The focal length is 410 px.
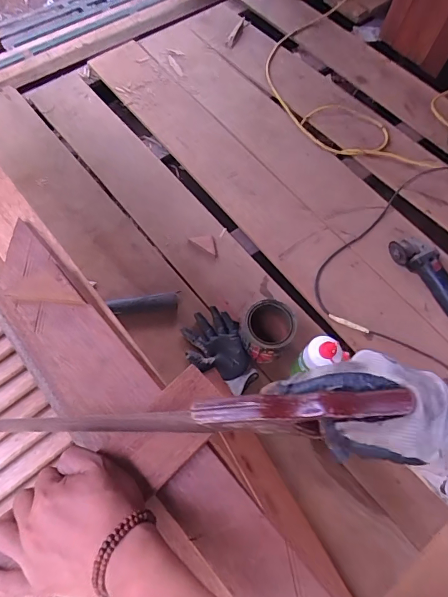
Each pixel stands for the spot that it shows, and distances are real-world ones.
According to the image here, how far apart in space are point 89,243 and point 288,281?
0.53 meters

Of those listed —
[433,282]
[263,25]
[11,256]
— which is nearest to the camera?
[11,256]

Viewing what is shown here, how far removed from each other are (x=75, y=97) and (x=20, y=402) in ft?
3.35

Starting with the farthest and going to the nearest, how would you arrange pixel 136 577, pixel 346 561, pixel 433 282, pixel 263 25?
pixel 263 25 > pixel 433 282 > pixel 346 561 > pixel 136 577

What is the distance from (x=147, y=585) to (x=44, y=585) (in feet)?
0.34

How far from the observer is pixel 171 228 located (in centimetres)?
106.4

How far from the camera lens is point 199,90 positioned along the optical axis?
4.078 ft

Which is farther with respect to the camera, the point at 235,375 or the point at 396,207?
the point at 396,207

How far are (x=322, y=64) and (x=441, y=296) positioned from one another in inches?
34.88

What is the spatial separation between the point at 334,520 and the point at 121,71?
1.32 m

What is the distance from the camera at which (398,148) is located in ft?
4.06

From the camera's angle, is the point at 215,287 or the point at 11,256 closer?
the point at 11,256

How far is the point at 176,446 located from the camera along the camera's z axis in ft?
1.26

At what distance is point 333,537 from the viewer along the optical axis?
854mm

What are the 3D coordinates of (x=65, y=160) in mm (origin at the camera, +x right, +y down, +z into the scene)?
(-444, -388, 1103)

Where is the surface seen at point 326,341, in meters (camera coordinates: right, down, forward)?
(0.195, 0.081, 0.784)

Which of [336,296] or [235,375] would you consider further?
[336,296]

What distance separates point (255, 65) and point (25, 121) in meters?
0.74

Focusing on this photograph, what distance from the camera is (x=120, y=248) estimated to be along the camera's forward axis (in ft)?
3.40

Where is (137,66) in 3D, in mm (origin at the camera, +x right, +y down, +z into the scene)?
(-268, -724, 1226)

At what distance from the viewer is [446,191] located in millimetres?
1155

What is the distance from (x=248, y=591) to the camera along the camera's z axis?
357 millimetres

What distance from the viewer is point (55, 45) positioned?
151.7 centimetres
